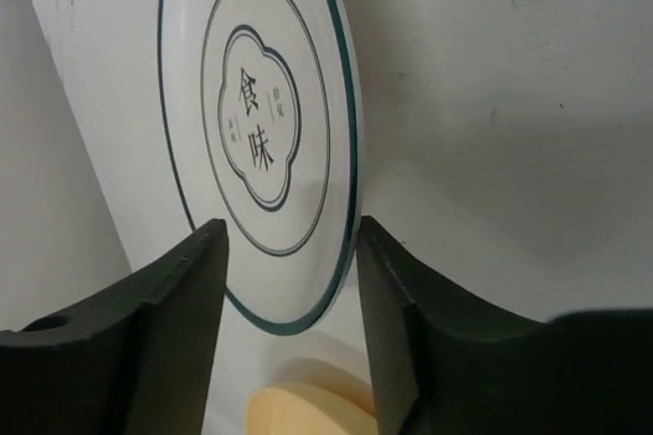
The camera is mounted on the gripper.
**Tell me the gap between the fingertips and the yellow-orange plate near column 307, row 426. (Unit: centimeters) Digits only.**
19.7

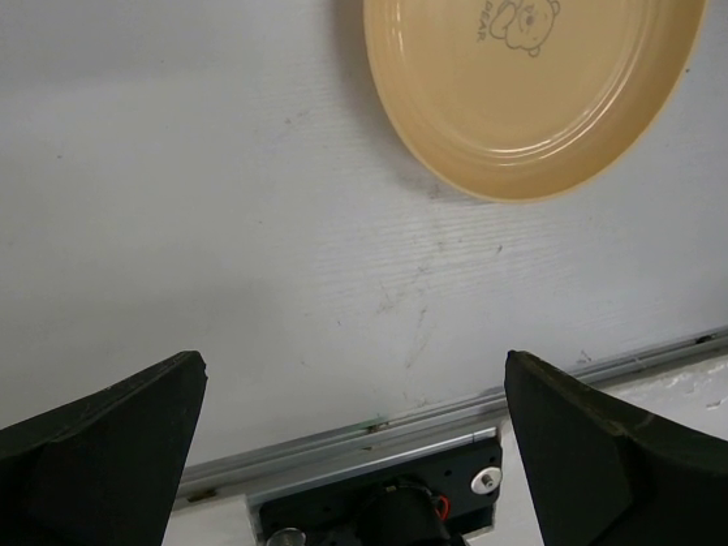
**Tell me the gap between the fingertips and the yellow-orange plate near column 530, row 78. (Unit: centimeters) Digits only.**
22.3

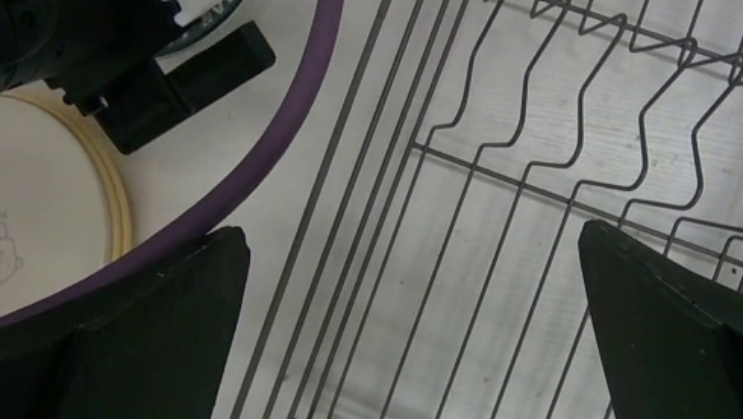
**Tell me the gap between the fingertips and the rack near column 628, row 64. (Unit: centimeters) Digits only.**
26.5

